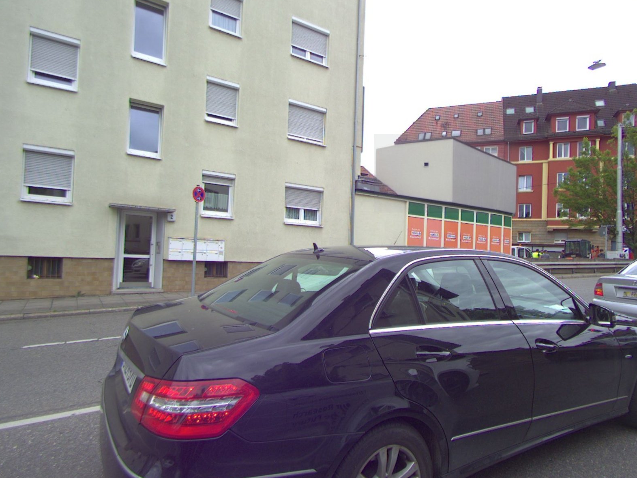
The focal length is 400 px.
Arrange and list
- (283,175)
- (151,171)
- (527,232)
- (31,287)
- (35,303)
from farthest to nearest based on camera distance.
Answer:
(527,232) → (283,175) → (151,171) → (31,287) → (35,303)

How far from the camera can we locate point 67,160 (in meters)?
10.7

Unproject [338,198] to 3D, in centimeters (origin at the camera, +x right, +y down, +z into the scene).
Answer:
(76, -150, 1542)

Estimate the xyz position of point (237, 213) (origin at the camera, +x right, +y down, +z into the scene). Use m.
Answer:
(-2.67, -0.80, 13.15)

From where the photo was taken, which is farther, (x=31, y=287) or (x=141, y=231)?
(x=141, y=231)

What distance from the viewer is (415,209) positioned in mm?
17769

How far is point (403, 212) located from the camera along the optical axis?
17319 millimetres

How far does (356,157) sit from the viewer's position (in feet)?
52.1

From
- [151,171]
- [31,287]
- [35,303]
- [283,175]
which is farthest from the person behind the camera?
[283,175]

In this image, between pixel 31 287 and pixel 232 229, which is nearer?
pixel 31 287

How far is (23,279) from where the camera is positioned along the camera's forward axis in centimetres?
1006

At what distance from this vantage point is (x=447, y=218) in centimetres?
1880

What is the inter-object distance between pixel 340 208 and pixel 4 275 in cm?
1046

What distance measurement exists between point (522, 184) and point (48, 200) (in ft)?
162

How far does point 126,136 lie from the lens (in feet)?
44.5

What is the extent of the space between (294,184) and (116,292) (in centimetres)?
671

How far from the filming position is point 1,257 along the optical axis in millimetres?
9815

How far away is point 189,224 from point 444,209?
466 inches

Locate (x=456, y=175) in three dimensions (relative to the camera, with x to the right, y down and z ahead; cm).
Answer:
(1735, -760, 5026)

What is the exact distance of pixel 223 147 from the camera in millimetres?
12887

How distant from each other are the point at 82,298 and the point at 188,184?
4.32 m

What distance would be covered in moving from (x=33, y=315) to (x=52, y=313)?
1.14ft

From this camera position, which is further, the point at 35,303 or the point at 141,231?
the point at 141,231
